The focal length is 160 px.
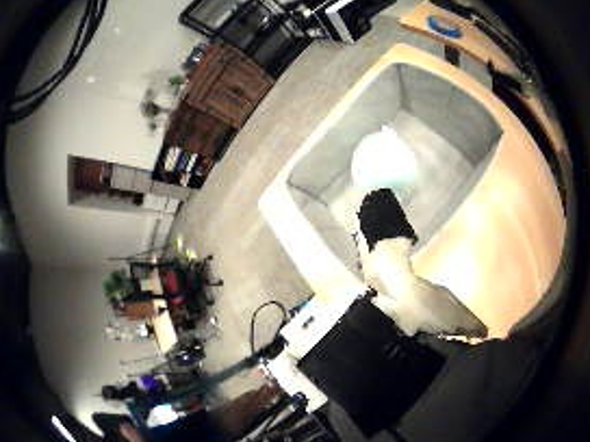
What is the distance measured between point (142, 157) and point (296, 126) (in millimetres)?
2061

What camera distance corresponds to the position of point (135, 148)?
139.0 centimetres

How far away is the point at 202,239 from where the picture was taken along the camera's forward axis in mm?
2167

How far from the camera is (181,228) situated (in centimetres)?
265.7

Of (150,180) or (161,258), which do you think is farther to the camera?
(161,258)

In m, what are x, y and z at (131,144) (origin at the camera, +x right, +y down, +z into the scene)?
(-2.042, -0.986, 1.308)

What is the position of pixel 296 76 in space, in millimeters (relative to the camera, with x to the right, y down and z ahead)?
(62, -1654, 1492)

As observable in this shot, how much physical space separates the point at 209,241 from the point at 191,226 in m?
0.671

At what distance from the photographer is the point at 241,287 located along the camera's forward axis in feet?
5.400

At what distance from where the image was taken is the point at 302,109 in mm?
1410

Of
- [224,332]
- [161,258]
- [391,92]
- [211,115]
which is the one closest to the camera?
[391,92]

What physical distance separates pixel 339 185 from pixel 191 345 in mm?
3419

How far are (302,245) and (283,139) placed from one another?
138.7cm

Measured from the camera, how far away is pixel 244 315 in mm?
1601

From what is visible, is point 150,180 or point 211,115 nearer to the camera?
point 211,115

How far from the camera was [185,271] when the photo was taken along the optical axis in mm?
1889

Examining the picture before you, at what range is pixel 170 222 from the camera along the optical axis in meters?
2.789

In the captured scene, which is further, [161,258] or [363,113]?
[161,258]

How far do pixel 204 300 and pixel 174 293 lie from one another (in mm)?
728

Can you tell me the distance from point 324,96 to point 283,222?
1443 mm

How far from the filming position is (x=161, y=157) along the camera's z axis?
1631 millimetres

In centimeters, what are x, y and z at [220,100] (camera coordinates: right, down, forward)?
(-81.1, -137.3, 145.8)

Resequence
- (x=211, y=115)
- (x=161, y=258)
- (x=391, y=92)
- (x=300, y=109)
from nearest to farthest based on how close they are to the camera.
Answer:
(x=391, y=92), (x=300, y=109), (x=211, y=115), (x=161, y=258)
